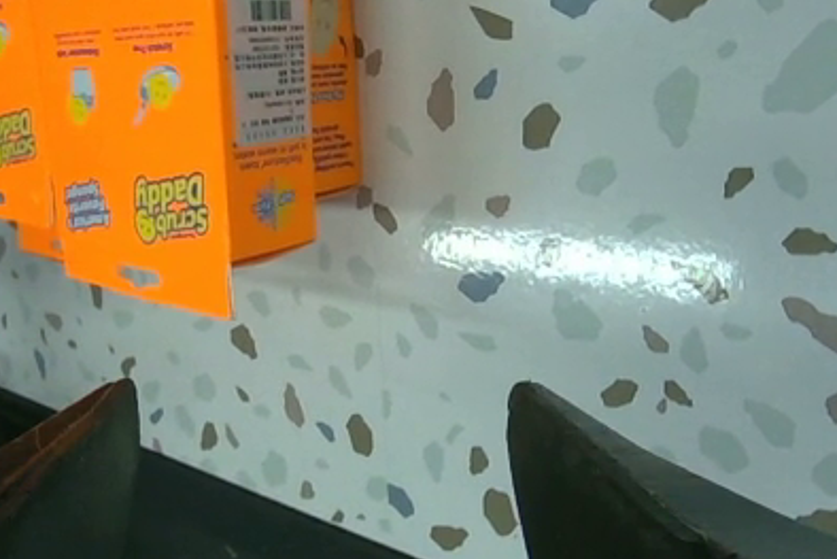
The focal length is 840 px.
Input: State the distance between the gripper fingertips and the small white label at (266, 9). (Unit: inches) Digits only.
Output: 5.9
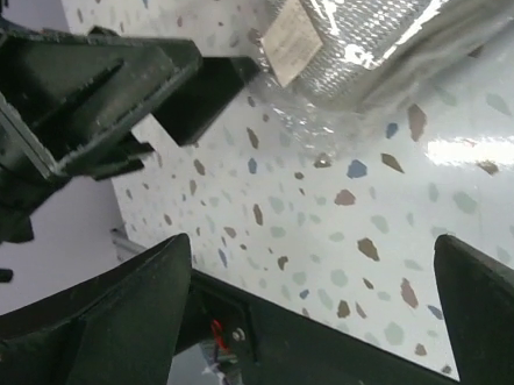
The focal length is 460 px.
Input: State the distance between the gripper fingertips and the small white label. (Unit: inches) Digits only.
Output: 4.9
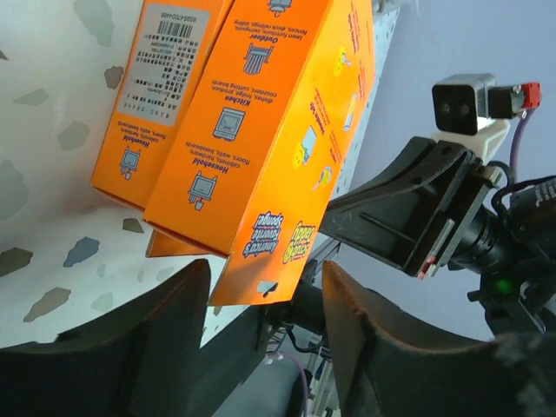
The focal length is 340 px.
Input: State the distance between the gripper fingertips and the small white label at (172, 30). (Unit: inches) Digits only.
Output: 4.3
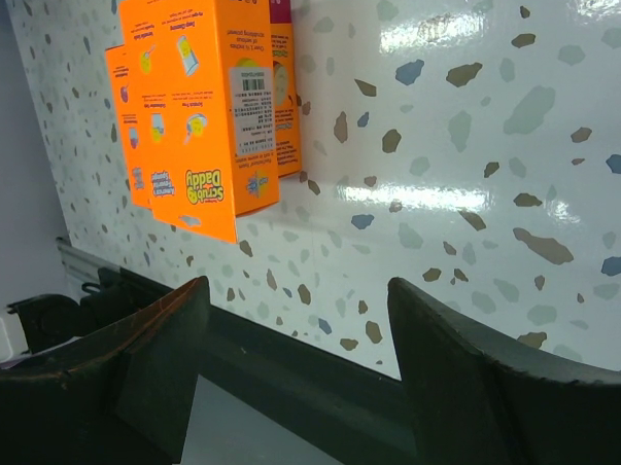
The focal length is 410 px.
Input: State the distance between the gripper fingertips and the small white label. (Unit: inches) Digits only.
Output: 5.5
